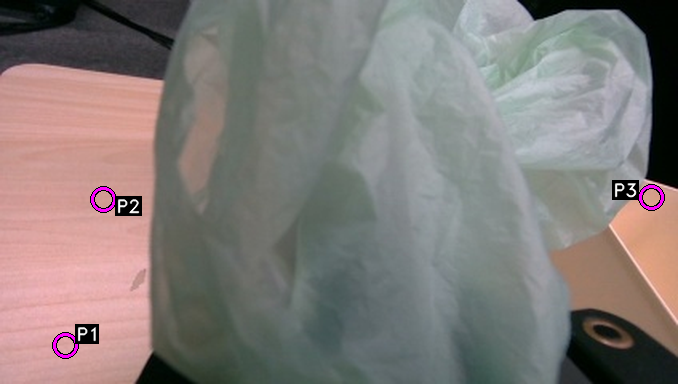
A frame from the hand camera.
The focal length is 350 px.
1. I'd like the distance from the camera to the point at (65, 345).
That's 19.4 centimeters.
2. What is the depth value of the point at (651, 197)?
Maybe 29.2 centimeters.
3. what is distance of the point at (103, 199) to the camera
25.4 centimeters.
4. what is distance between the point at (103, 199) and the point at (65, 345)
About 10.2 centimeters apart.
